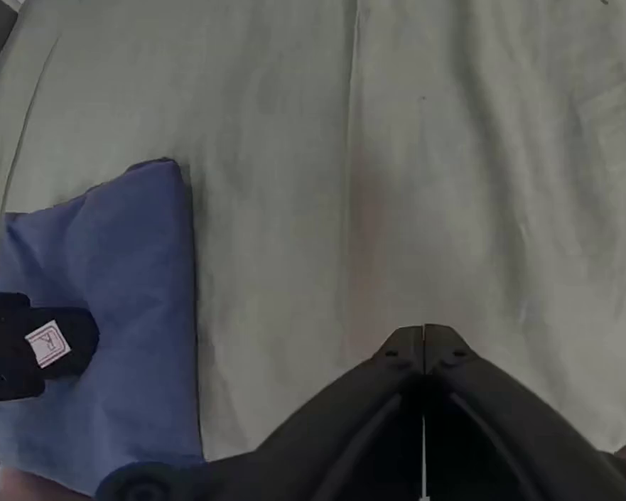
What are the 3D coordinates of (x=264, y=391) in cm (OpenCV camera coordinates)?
(-2.4, 6.5, 18.2)

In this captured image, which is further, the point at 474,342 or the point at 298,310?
the point at 298,310

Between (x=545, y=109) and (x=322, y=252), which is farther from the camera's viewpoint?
(x=322, y=252)

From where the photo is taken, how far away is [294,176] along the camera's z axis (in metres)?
0.19

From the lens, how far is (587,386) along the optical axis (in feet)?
0.39

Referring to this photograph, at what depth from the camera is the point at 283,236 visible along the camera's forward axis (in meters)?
0.19

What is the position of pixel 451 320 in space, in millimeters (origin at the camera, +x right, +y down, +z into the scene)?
(51, 28, 146)

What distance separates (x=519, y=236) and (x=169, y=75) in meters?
0.26

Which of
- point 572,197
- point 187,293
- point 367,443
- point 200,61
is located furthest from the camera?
point 200,61

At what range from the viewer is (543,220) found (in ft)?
0.44

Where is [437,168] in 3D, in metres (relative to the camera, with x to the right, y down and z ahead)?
(0.051, -0.034, 0.158)

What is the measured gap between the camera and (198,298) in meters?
0.21

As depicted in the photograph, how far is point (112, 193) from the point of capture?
22.7 cm

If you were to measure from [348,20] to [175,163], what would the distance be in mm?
130

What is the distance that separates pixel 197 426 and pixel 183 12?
0.30m

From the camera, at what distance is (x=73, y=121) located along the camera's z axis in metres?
0.35

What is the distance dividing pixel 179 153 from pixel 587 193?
8.84 inches

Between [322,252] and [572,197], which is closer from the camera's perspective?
[572,197]

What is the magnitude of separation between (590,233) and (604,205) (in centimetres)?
1.3

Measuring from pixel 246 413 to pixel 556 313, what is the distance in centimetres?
14.3

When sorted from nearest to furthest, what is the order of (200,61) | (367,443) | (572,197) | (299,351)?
(367,443)
(572,197)
(299,351)
(200,61)

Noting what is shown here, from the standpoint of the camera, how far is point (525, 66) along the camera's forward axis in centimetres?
14.5

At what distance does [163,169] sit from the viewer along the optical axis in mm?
224
